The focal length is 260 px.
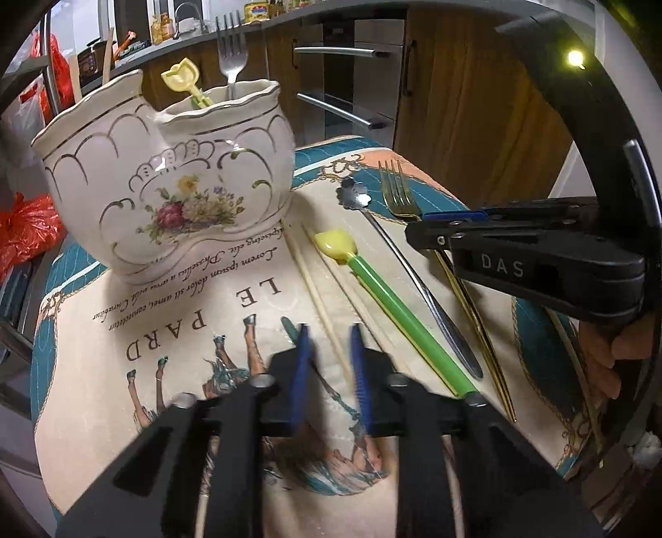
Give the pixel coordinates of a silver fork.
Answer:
(232,54)

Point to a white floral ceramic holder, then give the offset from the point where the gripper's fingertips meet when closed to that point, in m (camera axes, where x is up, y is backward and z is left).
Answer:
(165,182), offset (0.084, 0.017, 0.090)

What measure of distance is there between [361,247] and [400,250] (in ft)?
0.086

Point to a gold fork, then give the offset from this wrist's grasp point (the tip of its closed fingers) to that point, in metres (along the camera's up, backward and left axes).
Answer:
(399,194), offset (0.100, -0.072, -0.061)

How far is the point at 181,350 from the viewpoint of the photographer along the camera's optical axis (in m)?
0.121

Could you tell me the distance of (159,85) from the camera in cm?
83.6

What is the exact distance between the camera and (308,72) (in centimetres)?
77.7

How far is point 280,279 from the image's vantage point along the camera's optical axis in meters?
0.153

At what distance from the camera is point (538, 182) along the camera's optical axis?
0.991 feet

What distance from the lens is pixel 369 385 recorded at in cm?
7.6

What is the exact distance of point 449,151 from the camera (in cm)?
45.7

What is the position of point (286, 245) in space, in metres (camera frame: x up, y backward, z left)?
(0.018, -0.171, 0.028)

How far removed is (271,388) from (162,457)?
4.1 cm

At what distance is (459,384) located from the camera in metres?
0.105

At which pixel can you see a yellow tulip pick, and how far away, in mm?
[184, 74], 117 mm

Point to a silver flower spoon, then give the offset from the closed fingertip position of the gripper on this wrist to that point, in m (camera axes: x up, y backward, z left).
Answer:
(409, 269), offset (0.036, -0.024, -0.051)

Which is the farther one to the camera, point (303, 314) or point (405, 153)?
point (405, 153)

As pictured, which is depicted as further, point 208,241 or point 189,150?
point 208,241

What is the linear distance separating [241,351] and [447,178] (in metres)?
0.550

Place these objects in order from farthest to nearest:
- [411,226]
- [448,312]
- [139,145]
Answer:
[411,226]
[448,312]
[139,145]

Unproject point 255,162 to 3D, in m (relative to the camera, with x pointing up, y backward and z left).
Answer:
(0.060, -0.129, 0.040)

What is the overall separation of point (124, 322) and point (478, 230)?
21.1cm

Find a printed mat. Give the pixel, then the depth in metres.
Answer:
(173, 314), 0.136 metres
